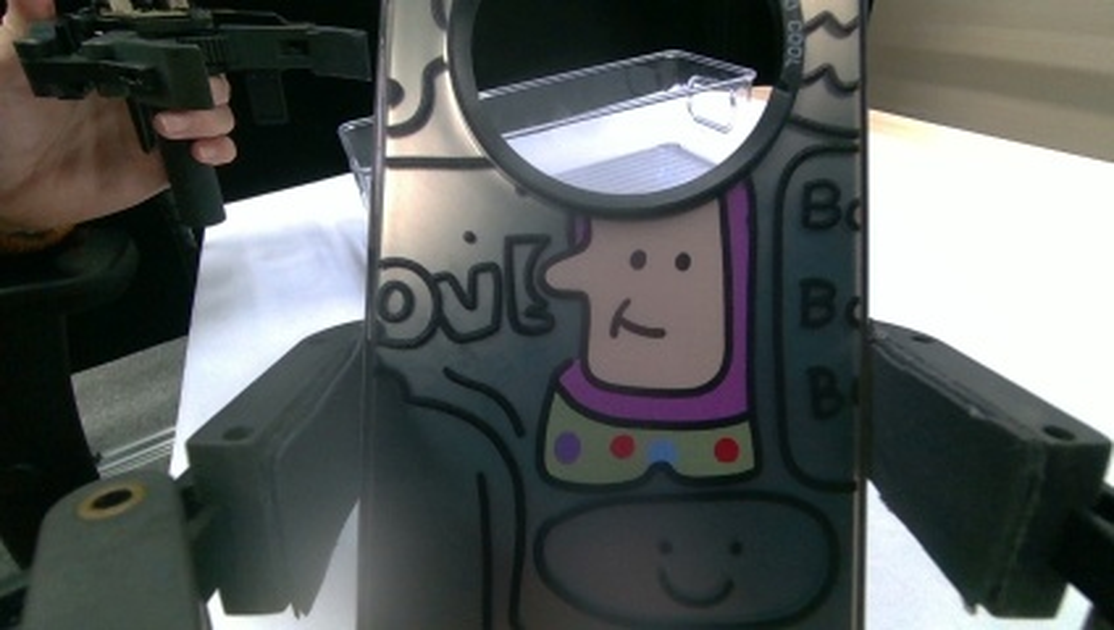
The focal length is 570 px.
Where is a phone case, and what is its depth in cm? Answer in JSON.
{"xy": [616, 282], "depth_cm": 7.4}
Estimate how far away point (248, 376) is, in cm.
28.4
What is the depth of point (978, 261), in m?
0.288
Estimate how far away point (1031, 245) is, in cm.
29.3
